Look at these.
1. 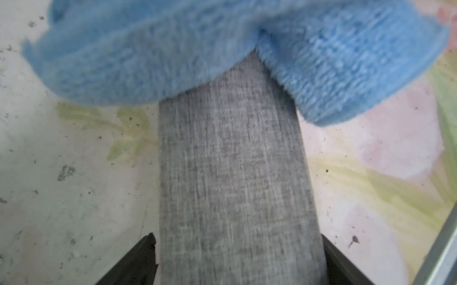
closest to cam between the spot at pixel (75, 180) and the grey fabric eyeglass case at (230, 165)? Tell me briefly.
It looks like the grey fabric eyeglass case at (230, 165) is nearer.

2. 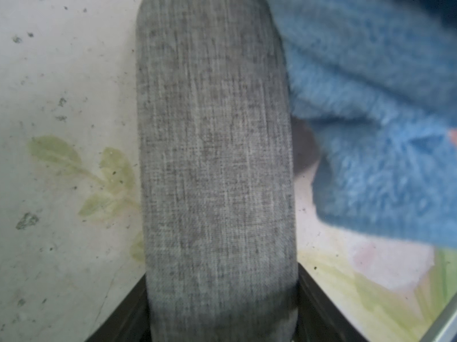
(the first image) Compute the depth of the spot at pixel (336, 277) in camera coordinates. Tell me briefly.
Estimated at 0.070 m.

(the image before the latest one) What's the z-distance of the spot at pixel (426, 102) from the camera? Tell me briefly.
About 0.122 m from the camera.

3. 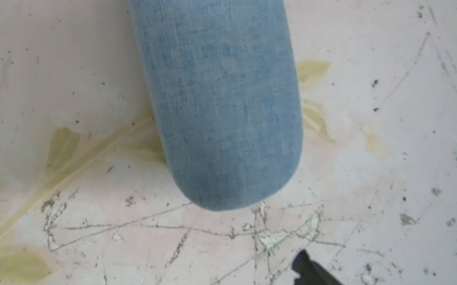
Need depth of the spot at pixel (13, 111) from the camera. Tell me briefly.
0.118 m or so.

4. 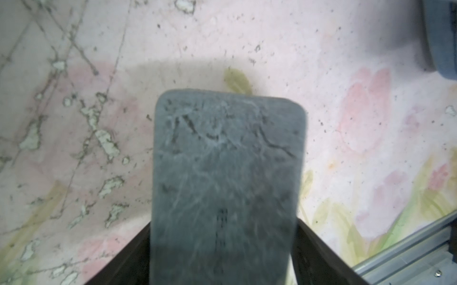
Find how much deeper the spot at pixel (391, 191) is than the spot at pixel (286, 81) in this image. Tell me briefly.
Roughly 0.054 m farther from the camera.

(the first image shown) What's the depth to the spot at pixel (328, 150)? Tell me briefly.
It's roughly 0.117 m from the lens.

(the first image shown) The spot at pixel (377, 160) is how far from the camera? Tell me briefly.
Maybe 0.118 m.

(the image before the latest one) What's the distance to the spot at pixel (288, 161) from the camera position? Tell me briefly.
Close to 0.137 m.

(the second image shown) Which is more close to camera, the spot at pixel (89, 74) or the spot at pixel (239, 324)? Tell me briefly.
Should be the spot at pixel (239, 324).

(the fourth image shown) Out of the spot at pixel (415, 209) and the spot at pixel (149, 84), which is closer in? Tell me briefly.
The spot at pixel (149, 84) is in front.

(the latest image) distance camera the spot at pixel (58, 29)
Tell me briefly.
It's 0.077 m away.

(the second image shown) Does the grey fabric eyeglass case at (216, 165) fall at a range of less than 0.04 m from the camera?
No.

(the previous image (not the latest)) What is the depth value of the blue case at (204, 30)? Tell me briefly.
The camera is 0.112 m from the blue case at (204, 30).

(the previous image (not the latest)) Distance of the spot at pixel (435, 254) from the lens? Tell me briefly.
The camera is 0.223 m from the spot at pixel (435, 254).

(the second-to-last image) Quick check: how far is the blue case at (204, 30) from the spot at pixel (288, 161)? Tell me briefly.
Straight line: 0.061 m.

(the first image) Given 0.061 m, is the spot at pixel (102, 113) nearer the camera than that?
No.

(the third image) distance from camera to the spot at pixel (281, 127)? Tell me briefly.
Roughly 0.131 m.

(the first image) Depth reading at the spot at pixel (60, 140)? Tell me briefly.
Roughly 0.109 m from the viewpoint.

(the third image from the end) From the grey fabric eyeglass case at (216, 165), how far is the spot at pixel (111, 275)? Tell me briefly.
Estimated: 0.081 m.

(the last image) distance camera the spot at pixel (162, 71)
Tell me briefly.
About 0.092 m.

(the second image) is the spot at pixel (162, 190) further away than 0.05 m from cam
Yes.

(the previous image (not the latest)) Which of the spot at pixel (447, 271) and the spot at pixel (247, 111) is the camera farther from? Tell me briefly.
My answer is the spot at pixel (447, 271).

